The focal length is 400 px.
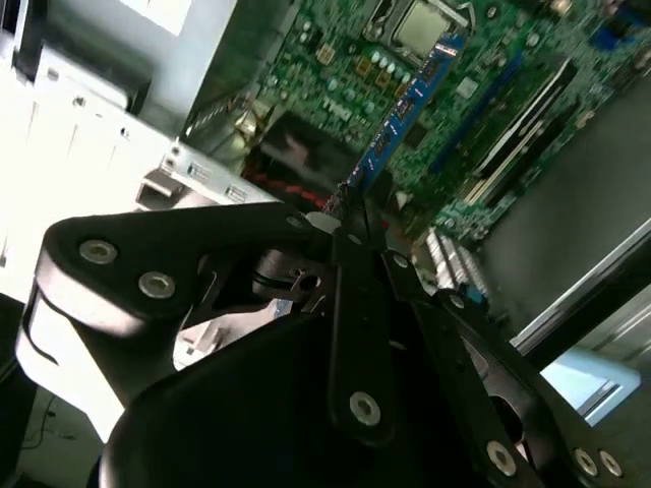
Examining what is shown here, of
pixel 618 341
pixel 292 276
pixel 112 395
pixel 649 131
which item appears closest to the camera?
pixel 112 395

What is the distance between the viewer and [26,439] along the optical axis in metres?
1.779

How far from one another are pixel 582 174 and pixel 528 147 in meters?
0.046

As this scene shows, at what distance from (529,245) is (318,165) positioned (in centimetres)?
19.5

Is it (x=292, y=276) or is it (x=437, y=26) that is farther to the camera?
(x=437, y=26)

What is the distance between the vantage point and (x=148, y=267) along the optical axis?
7.6 centimetres

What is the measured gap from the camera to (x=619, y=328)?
0.434 metres

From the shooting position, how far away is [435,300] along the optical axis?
122 millimetres

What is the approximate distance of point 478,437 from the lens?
6.9cm

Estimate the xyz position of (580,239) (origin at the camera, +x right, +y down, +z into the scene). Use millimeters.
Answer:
(180, -1, 281)

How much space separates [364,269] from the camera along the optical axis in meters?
0.110

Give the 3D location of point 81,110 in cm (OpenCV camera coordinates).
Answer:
(-12.1, -6.5, 19.9)

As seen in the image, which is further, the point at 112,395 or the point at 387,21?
the point at 387,21

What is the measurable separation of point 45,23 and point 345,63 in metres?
0.205

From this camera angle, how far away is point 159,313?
0.226ft

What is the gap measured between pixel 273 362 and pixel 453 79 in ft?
1.027

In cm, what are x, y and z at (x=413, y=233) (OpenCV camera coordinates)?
(7.1, -0.6, 32.3)

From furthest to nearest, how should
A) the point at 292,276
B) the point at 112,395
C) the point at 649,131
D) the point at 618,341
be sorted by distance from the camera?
the point at 618,341
the point at 649,131
the point at 292,276
the point at 112,395

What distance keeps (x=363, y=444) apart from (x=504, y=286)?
30.5 cm

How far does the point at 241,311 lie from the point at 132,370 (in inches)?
1.65

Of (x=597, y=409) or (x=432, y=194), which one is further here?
(x=597, y=409)

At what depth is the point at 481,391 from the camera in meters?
0.082

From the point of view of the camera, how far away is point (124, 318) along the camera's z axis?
0.068 m
